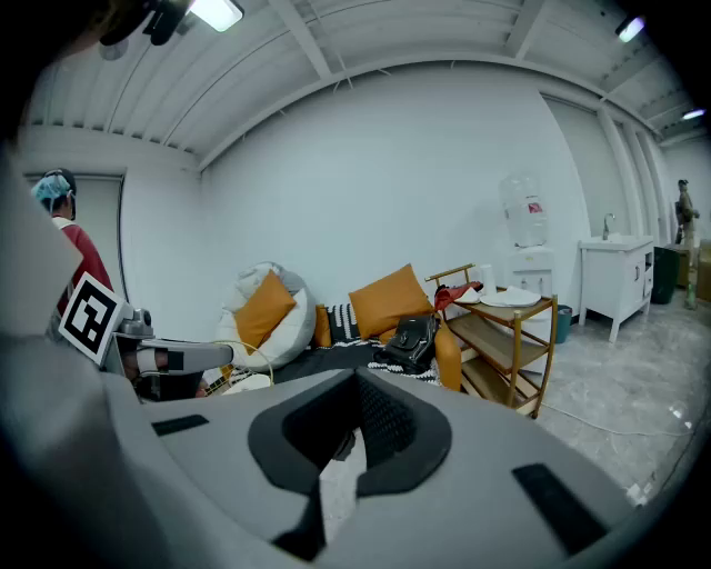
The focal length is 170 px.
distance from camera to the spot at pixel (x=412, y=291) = 108.5 centimetres
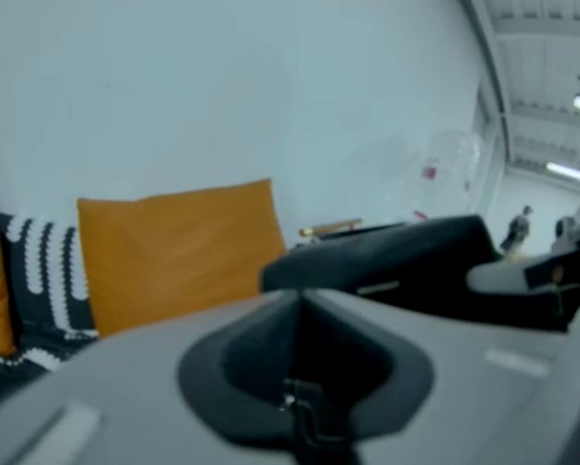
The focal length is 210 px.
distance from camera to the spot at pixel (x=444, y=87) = 97.2 centimetres
